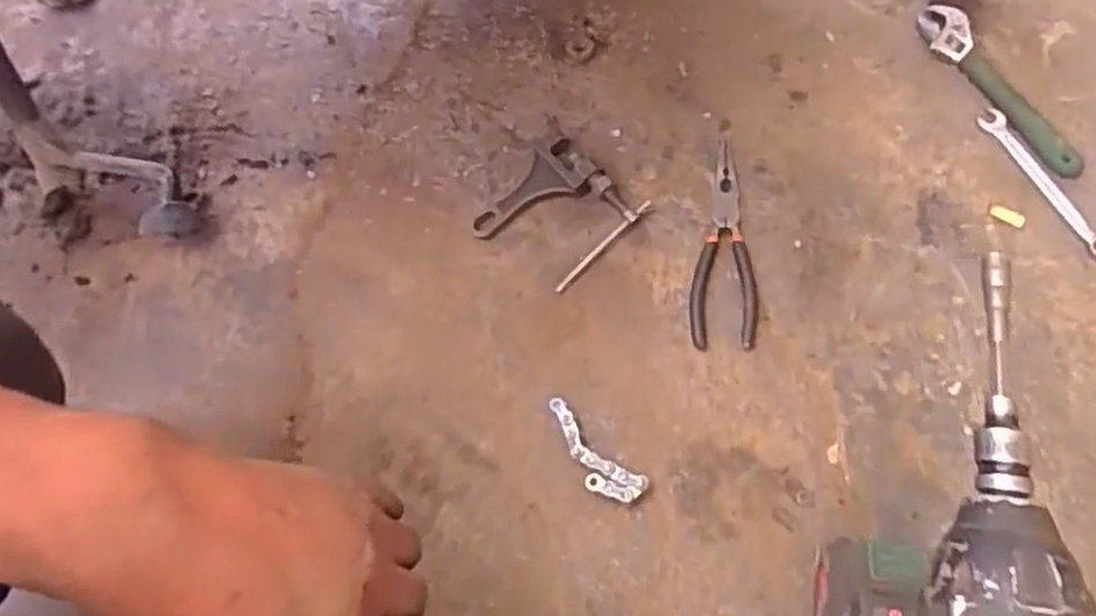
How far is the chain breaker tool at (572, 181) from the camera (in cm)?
63.3
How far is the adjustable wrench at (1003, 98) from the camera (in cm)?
67.3
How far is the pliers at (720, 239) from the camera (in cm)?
61.2
